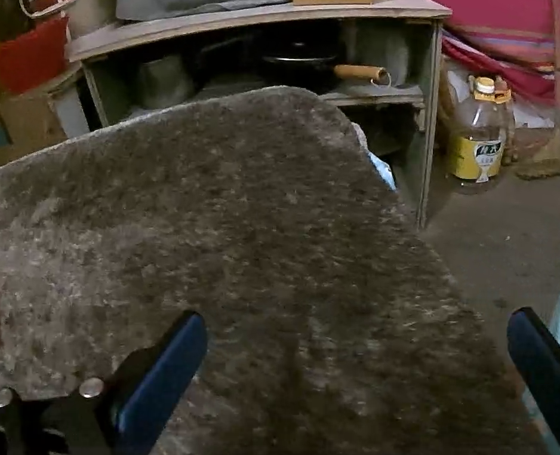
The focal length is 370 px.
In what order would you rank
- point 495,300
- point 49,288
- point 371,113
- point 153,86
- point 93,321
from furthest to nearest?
point 371,113 > point 153,86 > point 495,300 > point 49,288 > point 93,321

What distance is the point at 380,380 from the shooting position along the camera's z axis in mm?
147

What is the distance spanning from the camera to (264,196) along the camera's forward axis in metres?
0.255

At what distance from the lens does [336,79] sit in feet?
2.284

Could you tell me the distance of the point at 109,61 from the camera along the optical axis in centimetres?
71.5

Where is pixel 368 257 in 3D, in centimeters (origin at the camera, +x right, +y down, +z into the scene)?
(4.9, 1.7, 20.1)

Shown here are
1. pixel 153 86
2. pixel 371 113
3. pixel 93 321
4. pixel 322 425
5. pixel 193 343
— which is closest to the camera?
pixel 193 343

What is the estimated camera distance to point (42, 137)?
613 mm

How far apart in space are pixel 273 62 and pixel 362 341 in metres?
0.645

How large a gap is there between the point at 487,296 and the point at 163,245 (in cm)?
73.8

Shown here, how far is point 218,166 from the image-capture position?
29.4 cm

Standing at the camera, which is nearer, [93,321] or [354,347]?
[354,347]

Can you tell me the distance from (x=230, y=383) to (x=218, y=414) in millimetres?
16

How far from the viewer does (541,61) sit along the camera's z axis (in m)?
0.896

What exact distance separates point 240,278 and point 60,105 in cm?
62.5

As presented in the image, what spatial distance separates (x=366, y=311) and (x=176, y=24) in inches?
26.73

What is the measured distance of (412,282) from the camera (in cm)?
18.2

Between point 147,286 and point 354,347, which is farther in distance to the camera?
point 147,286

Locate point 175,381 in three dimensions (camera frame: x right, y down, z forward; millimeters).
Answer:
(-31, 43, 94)

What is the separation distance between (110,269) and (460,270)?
77.6 centimetres

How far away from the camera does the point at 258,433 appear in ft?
0.460

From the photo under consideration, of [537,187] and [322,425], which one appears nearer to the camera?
[322,425]

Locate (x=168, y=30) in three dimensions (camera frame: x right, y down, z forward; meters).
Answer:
(-0.230, -0.364, 0.607)
